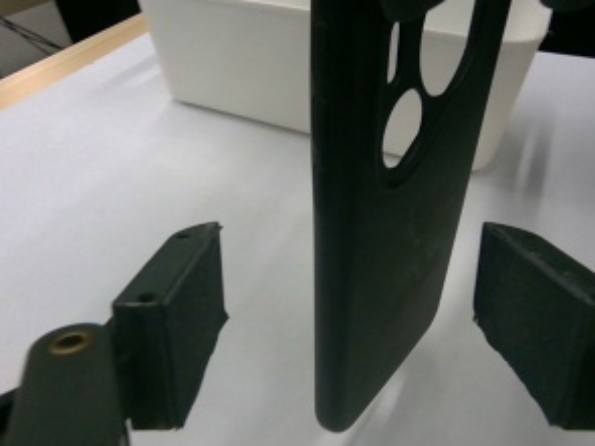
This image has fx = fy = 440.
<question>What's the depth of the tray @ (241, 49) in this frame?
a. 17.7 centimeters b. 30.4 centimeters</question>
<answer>b.</answer>
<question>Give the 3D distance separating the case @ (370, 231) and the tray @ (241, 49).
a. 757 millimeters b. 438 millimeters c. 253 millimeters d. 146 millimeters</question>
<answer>c.</answer>
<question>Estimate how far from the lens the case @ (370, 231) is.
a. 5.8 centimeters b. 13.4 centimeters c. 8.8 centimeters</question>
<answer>c.</answer>
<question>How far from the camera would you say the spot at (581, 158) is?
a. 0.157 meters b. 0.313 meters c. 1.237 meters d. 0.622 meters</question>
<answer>b.</answer>
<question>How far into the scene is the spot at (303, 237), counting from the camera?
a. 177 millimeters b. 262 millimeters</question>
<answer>b.</answer>
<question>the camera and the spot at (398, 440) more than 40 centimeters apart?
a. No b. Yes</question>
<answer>a.</answer>
